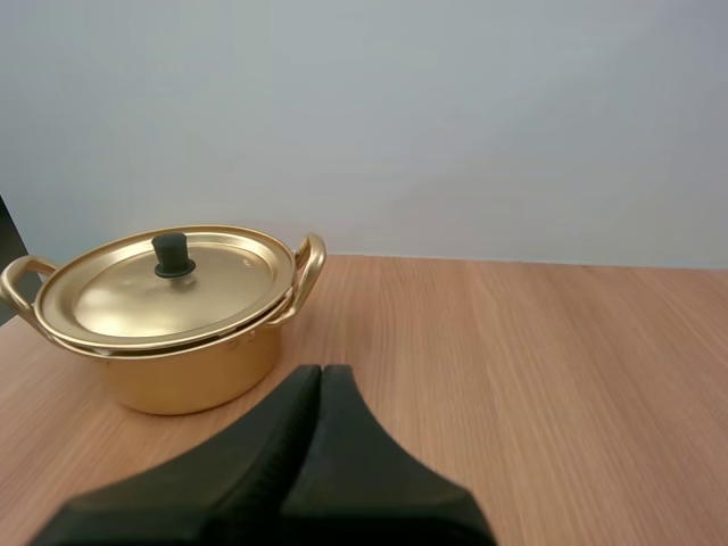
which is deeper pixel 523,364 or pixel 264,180 pixel 264,180
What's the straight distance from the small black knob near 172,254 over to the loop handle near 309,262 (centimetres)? 9
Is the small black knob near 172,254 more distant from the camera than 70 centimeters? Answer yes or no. no
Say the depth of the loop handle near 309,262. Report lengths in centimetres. 30
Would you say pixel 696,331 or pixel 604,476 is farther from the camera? pixel 696,331
